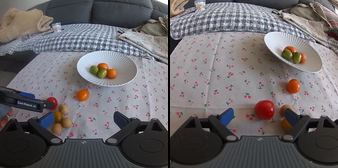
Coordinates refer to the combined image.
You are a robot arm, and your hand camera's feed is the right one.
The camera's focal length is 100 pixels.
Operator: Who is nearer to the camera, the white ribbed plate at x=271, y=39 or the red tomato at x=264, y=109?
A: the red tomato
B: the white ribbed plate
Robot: A
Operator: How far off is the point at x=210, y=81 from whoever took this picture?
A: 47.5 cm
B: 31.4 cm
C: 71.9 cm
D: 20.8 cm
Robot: D
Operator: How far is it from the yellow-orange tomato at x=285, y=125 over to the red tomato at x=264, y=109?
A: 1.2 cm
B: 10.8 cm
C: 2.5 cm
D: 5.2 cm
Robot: D
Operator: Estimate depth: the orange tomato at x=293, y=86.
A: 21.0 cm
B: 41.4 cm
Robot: A
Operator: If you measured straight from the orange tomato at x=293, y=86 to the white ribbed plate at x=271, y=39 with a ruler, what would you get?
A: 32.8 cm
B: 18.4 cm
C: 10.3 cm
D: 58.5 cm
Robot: B
